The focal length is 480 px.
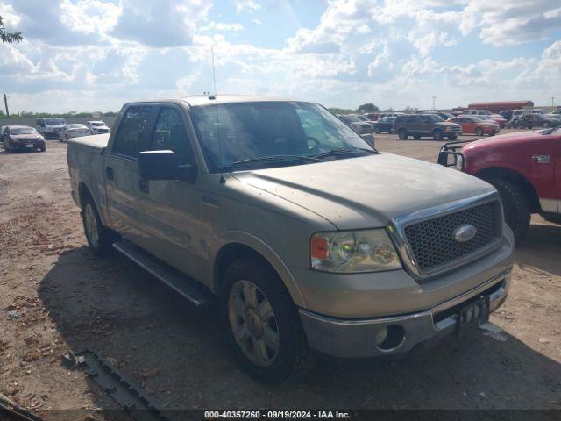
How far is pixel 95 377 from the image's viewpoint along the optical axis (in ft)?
11.2

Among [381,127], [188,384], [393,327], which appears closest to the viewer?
[393,327]

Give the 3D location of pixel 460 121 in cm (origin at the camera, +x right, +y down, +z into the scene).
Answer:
(1273, -629, 3375)

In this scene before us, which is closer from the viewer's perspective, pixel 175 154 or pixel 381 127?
pixel 175 154

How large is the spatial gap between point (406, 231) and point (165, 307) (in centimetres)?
274

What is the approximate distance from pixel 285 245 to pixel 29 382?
2.19 m

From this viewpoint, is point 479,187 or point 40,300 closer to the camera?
point 479,187

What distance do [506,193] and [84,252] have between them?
555cm

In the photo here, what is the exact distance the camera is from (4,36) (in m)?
18.9

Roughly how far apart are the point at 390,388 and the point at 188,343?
64.6 inches

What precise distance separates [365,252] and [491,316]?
2192 millimetres

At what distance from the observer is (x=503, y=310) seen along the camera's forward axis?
169 inches

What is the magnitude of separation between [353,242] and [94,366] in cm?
225

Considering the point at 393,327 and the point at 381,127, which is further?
the point at 381,127

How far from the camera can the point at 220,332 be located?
13.3 feet

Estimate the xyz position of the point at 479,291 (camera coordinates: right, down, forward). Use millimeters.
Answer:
(1273, 517, 3047)

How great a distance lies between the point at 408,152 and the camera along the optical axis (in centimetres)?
2130

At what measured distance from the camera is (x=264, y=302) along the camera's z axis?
10.0ft

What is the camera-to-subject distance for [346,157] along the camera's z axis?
13.1 ft

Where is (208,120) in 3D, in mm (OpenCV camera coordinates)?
(-581, -721, 3834)

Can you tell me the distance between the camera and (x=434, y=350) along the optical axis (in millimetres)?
3627

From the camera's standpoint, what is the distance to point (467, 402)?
119 inches

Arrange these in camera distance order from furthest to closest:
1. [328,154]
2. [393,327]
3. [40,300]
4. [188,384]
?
[40,300]
[328,154]
[188,384]
[393,327]
